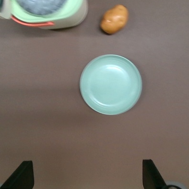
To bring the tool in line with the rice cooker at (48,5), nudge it left.
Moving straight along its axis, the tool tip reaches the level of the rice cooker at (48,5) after 12 inches.
